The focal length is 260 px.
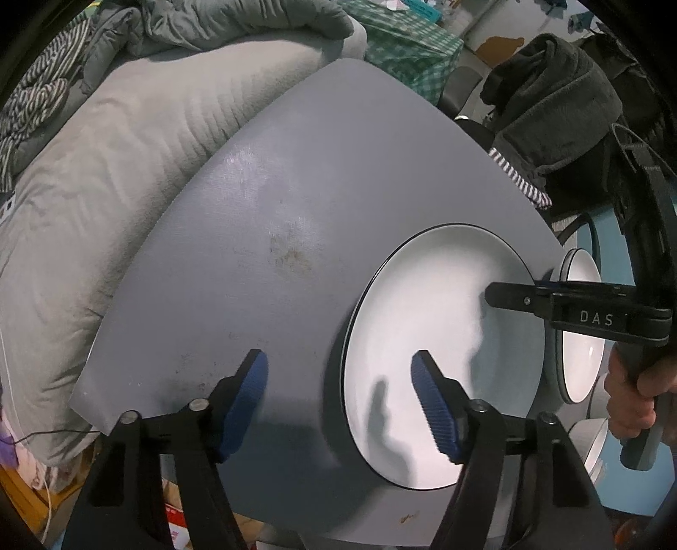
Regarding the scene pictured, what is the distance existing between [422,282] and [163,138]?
0.51 meters

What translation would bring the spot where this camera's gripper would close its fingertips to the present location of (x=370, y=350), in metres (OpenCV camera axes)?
(0.019, 0.000, 0.007)

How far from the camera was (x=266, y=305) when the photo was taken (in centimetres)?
13.9

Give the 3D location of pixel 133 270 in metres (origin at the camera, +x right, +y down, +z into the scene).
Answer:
(-0.117, -0.008, 0.116)

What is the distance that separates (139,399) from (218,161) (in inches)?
6.01

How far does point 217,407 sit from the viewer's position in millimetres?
74

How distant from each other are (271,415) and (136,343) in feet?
0.29

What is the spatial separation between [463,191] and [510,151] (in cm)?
58.9

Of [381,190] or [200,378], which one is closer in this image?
[200,378]

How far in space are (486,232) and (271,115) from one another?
0.17m

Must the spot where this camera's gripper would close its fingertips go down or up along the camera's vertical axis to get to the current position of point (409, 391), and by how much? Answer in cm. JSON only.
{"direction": "down", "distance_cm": 3.1}

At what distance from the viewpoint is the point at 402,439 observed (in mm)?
137

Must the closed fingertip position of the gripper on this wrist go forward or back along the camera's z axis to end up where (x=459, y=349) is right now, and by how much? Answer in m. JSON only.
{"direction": "forward", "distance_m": 0.032}

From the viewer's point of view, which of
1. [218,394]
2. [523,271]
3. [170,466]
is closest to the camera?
[218,394]

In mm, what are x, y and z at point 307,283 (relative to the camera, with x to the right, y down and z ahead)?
(-17, -1, 147)

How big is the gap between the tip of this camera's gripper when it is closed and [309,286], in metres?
0.04

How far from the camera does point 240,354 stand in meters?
0.13

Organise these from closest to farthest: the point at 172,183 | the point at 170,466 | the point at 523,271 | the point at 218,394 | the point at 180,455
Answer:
1. the point at 180,455
2. the point at 218,394
3. the point at 170,466
4. the point at 523,271
5. the point at 172,183

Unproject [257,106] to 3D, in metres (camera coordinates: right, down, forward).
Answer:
(-0.179, -0.404, 0.465)

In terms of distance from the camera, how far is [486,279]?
0.16 metres

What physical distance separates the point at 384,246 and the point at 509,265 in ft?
0.31

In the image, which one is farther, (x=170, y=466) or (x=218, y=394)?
(x=170, y=466)

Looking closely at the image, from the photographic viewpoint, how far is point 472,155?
0.20 metres

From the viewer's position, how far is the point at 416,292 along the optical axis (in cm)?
15.0

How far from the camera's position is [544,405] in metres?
0.20

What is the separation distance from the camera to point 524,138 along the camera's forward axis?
0.49 metres

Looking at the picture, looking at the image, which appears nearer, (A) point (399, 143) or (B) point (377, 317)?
(B) point (377, 317)
